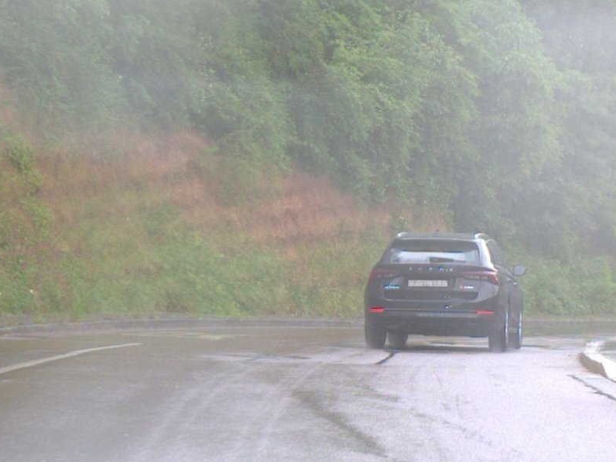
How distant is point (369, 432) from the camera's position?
16.1 meters

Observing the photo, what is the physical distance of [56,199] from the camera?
43409 millimetres

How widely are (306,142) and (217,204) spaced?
631cm

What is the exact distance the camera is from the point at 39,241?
40.5 metres

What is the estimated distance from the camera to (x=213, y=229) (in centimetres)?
5063

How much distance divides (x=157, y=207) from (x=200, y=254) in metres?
1.66

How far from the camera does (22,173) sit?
42.0 meters

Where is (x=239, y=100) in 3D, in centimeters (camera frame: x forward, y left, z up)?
(5524, 143, 271)

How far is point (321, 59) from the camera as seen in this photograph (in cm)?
5971

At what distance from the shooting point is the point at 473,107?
66.6 metres

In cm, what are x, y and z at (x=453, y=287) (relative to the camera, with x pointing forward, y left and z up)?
(3151, -173, -67)

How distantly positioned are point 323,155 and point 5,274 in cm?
2255

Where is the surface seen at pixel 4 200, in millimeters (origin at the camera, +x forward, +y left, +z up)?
(39869, 4564, 466)

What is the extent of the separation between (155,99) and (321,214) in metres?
7.50

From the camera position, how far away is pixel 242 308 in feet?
150

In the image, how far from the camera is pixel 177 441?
48.3ft

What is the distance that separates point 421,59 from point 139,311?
2462cm

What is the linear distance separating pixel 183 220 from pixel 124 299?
260 inches
